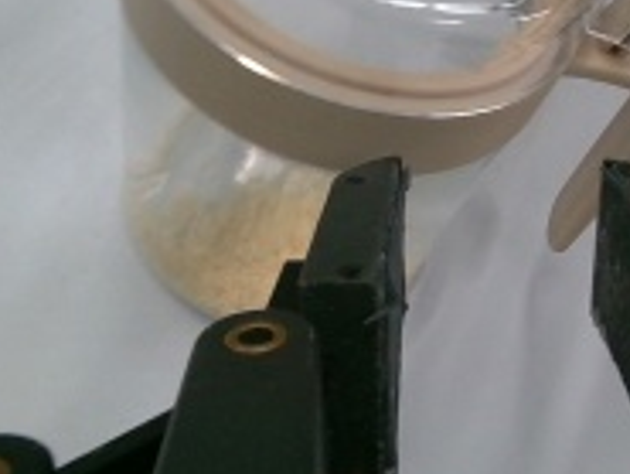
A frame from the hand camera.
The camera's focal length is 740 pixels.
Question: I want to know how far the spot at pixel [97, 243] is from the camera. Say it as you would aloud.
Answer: One hundred eighty-seven millimetres

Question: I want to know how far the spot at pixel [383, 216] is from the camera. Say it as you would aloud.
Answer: Eighty-six millimetres

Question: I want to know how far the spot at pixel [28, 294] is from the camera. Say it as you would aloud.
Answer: One hundred seventy-eight millimetres

